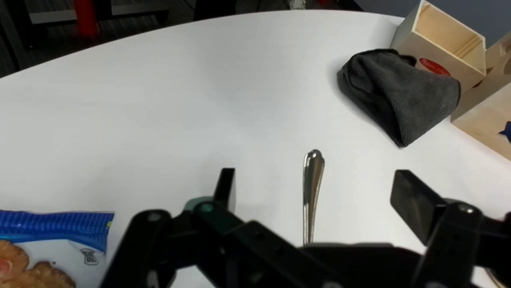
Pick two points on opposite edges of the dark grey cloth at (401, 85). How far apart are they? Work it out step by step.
Actual span ~ 13.6 cm
Edge pixels: (368, 50), (437, 123)
Span in the image = sqrt((437 - 368)**2 + (123 - 50)**2) = 100 px
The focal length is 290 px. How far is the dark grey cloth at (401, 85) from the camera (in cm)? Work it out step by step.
Distance = focal length * actual span / span in the image = 290 * 13.6 / 100 = 39.4 cm
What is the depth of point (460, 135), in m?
0.440
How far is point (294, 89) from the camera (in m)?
0.376
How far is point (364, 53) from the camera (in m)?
0.411
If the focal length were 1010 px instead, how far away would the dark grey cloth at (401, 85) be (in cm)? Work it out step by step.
Distance = focal length * actual span / span in the image = 1010 * 13.6 / 100 = 137.4 cm
